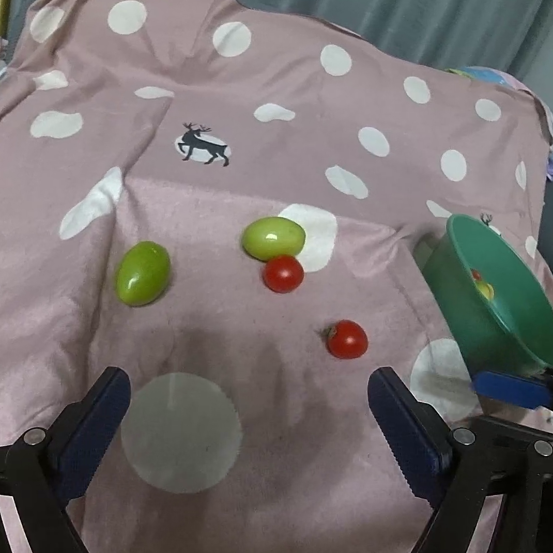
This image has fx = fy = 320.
Pulling the green oval fruit located at 142,276 toward the side edge of the photo it's closest to: left or right?
Answer: Left
Would denying that the small dark red tomato located at 283,274 is to the left of the green oval fruit located at 142,276 be a mistake?
Answer: No
